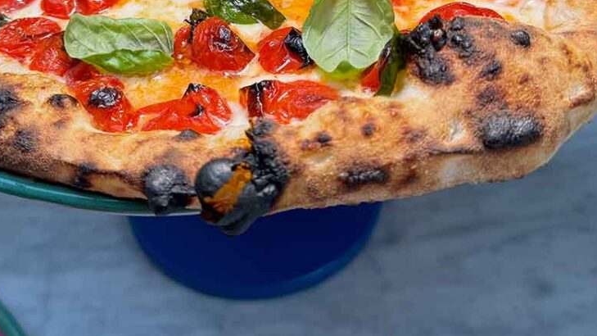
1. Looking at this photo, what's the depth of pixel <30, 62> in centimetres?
Close to 45.7 centimetres.
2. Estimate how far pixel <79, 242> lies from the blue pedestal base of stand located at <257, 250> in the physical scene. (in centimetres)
Around 7.6 centimetres.
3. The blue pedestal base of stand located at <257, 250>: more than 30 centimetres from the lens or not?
Yes
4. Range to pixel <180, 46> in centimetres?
The depth is 45.3 centimetres.
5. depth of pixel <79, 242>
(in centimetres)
I'd estimate 50.5 centimetres.
